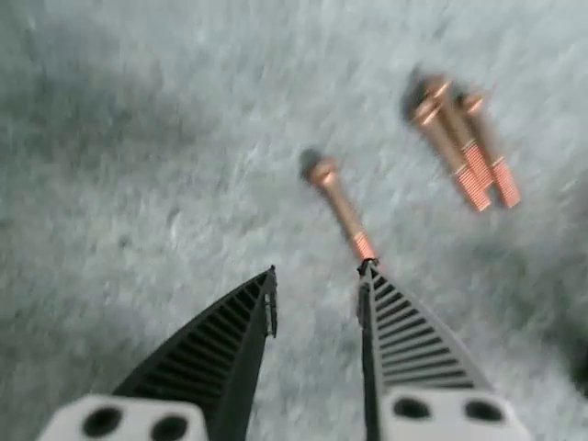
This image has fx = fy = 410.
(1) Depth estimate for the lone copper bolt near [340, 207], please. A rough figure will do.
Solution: I'd estimate 9 in.
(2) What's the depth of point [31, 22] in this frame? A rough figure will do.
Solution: About 9 in.
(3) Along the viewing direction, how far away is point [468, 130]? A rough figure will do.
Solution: I'd estimate 10 in.
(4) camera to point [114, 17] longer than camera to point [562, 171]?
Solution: No.
